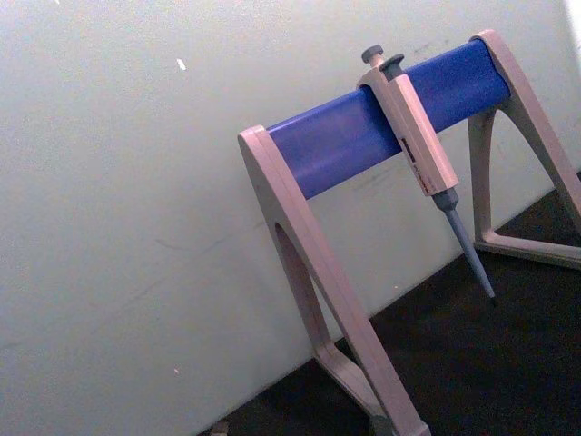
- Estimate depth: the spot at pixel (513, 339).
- around 28.2 cm
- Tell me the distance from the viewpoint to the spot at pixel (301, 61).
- around 37.3 cm
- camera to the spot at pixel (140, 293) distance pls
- around 35.9 cm
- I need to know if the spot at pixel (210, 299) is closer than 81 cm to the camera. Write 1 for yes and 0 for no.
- 1
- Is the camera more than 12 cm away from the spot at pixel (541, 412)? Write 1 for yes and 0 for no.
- 1
